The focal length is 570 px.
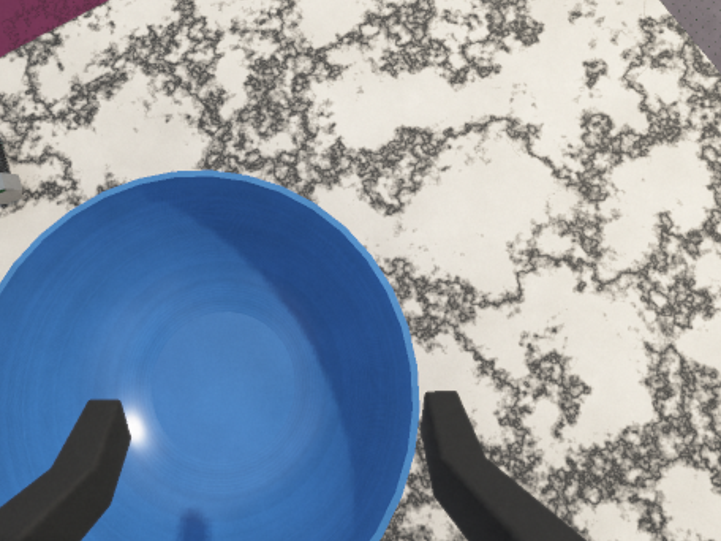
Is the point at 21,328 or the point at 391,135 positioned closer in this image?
the point at 21,328

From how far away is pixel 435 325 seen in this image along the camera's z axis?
1.090ft

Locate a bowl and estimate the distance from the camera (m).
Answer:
[211, 391], 0.319 m

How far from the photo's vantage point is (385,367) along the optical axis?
0.923 ft

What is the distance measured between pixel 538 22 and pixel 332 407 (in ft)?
0.879

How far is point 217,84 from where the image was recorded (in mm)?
352

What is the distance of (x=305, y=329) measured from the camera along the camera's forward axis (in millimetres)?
321

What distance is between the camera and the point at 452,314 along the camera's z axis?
1.094 ft

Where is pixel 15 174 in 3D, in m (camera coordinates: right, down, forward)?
(-0.207, -0.057, 0.328)

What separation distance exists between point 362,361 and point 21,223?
8.79 inches

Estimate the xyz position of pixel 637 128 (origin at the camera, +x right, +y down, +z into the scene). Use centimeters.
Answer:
(16.7, -8.6, 35.4)

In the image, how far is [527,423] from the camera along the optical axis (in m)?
0.326

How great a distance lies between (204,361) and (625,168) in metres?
0.270

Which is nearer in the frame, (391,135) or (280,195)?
(280,195)

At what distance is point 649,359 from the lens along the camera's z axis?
1.091 feet

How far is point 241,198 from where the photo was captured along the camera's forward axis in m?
0.278

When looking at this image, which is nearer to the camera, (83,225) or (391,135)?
(83,225)

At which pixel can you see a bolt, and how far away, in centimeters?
(0, 173), 32.0 centimeters

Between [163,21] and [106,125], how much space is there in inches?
3.13
